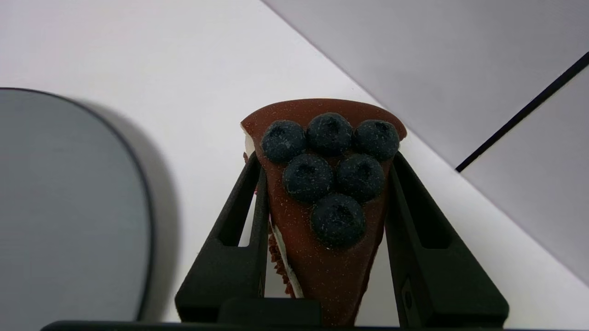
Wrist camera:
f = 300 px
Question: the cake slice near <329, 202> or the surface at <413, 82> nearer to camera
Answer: cake slice near <329, 202>

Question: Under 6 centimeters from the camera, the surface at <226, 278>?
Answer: No.

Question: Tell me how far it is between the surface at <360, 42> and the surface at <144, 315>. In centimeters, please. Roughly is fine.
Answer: 21

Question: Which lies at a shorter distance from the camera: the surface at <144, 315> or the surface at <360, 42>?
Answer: surface at <144, 315>

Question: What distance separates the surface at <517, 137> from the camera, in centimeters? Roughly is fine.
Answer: 15

